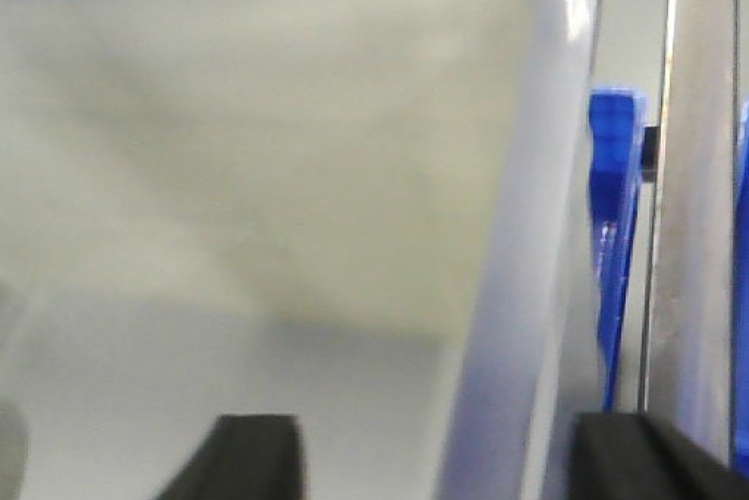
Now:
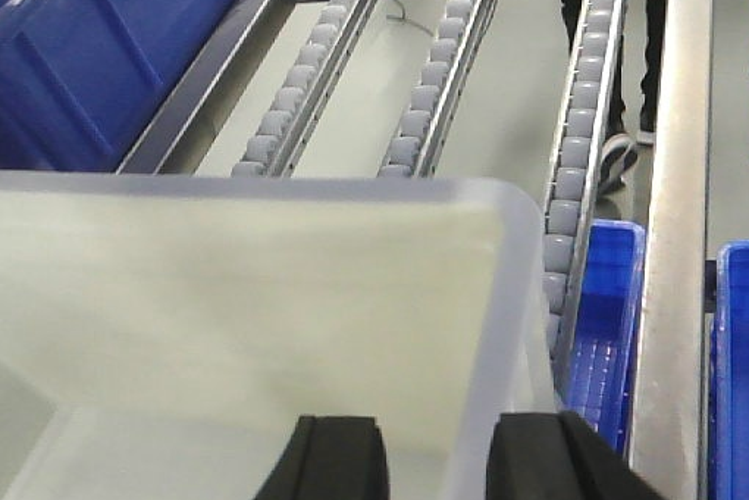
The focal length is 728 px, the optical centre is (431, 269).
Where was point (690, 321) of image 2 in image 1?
[716, 219]
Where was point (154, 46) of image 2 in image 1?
out of view
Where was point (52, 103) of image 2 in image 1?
out of view
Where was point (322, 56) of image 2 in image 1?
out of view
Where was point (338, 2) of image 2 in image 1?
out of view
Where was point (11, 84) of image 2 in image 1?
out of view
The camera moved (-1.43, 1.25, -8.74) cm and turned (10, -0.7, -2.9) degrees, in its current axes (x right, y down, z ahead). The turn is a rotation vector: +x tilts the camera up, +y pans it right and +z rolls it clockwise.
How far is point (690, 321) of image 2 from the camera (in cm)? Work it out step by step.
Same point in image 1: (716, 219)
Lens distortion: small
Corrected for the turn = (716, 219) rotated by (-10, 0.7, 2.9) degrees = (727, 361)
Disparity in y = 361 - 321 = 40 px
Pixels from centre = 361 - 269 = 92 px
Depth = (focal length × move down - pixels from centre × move ahead) / disparity = (728 × 1.25 - 92 × (-8.74)) / 40 = (910 - (-804.08)) / 40 = 1714.08 / 40 = 42.9 cm
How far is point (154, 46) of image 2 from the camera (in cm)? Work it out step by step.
Same point in image 1: out of view, so can't triangulate
Depth ≈ 70.7 cm
